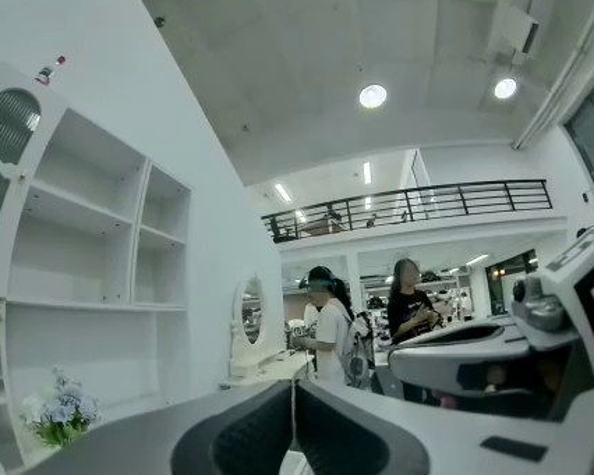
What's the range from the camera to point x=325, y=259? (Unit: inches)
approx. 181.0 inches
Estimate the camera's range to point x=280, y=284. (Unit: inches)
approx. 107.2 inches
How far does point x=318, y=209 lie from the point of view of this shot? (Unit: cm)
approx. 516.3 centimeters
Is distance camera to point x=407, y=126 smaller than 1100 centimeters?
yep
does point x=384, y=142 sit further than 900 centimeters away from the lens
nope
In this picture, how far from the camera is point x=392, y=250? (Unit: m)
approx. 4.177 meters
